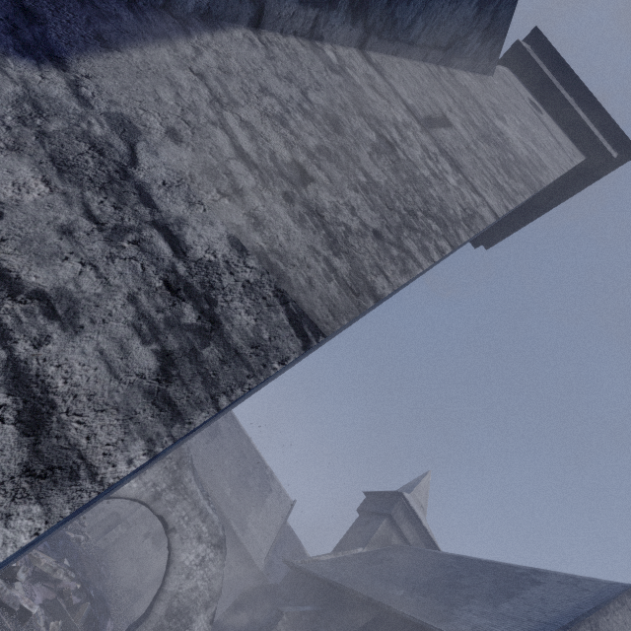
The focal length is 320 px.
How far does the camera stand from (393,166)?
280 centimetres

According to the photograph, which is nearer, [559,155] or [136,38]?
[136,38]

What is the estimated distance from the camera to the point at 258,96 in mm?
2277

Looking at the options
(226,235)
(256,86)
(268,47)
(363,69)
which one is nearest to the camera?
(226,235)

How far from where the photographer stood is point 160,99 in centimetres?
180

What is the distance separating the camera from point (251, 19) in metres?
2.61

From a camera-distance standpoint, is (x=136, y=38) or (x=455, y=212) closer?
(x=136, y=38)

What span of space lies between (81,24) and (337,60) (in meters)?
2.32

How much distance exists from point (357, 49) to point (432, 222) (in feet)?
8.12

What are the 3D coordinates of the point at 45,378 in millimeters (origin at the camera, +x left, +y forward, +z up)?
(874, 1022, -203)

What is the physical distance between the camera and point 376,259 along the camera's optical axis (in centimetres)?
211

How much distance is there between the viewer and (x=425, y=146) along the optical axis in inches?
131

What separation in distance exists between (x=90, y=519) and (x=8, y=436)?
27182mm

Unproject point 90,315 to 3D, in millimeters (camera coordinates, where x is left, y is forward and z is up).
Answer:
(828, 1160, -2)

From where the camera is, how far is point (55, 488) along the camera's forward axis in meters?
0.92

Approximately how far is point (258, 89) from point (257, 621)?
2129 centimetres

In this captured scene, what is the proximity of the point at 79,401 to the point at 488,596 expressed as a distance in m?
16.0

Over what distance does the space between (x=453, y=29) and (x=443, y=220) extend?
366 centimetres

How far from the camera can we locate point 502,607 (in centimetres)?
1050

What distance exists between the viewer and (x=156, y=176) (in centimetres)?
156

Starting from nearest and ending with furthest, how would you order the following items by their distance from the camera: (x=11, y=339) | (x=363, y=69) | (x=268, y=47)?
(x=11, y=339) → (x=268, y=47) → (x=363, y=69)

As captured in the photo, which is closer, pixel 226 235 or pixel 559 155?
pixel 226 235

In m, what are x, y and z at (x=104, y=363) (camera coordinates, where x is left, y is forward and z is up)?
(0.75, 1.12, -0.17)
